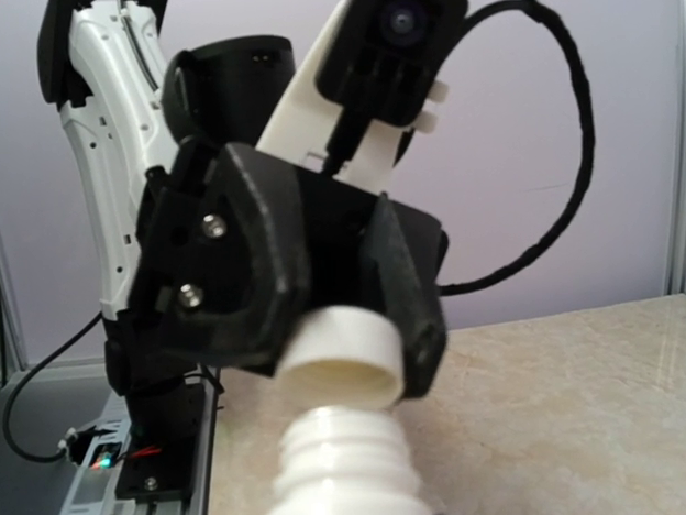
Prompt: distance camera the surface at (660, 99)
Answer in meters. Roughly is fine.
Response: 0.77 m, roughly.

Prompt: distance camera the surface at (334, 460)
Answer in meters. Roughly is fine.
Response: 0.08 m, roughly.

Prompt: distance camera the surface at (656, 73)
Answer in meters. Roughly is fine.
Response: 0.76 m, roughly.

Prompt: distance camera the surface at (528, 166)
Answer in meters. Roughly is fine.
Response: 0.76 m, roughly.

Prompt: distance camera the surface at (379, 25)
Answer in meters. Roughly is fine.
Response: 0.16 m, roughly.

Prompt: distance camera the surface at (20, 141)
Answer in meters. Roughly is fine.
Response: 0.64 m, roughly.

